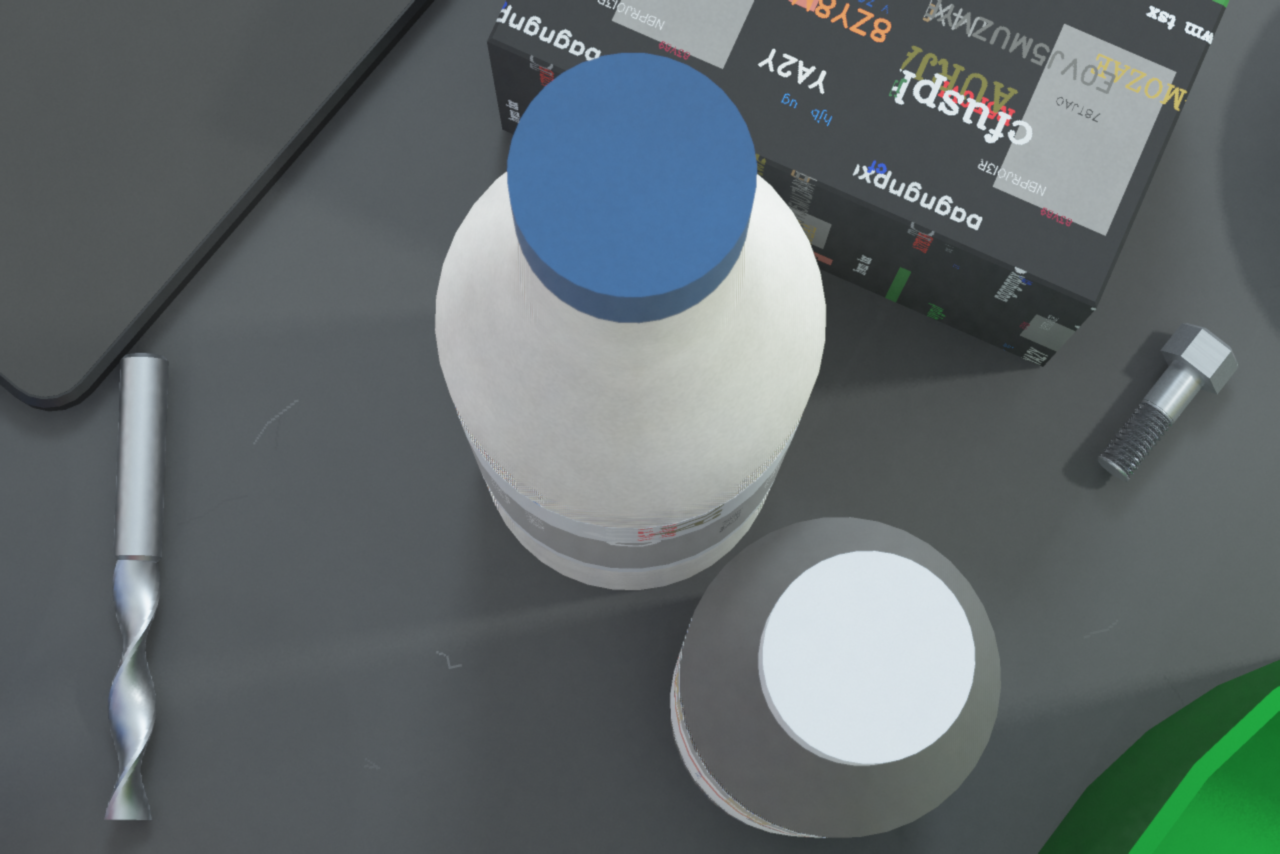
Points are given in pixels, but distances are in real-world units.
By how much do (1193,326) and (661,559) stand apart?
0.424ft

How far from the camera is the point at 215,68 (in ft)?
1.825

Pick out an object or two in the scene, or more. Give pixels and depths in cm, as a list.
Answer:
- bolt [1170, 395]: 54.6 cm

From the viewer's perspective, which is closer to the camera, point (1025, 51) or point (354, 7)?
point (1025, 51)

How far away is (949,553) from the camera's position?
55.1 cm

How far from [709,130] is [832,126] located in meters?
0.174

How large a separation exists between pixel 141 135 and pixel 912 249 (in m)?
0.161

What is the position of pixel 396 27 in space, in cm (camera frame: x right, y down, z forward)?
(-5.0, -8.2, 55.9)

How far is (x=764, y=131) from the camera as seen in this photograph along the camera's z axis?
0.496 meters

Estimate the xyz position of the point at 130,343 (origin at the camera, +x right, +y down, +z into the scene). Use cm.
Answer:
(-10.3, -1.7, 55.1)

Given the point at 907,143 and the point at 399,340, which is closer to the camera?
the point at 907,143

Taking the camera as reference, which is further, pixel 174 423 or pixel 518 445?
pixel 174 423

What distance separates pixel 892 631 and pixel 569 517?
2.77 inches

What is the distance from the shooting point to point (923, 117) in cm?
49.7

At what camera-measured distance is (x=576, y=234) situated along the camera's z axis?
0.324 metres

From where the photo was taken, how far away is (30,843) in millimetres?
542

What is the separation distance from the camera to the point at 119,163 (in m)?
0.553

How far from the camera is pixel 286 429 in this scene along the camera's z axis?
0.554 metres
